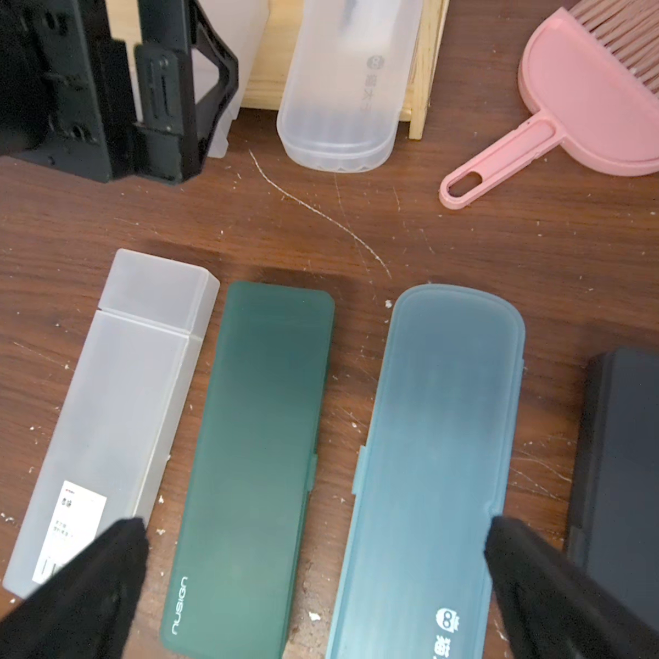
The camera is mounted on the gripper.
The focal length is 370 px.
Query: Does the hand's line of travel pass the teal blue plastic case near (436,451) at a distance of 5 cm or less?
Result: no
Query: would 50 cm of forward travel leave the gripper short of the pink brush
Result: no
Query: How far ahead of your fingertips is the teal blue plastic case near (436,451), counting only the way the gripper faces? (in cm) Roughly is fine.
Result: about 10 cm
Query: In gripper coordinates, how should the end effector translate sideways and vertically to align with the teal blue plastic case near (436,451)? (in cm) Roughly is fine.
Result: 8 cm to the right, 6 cm down
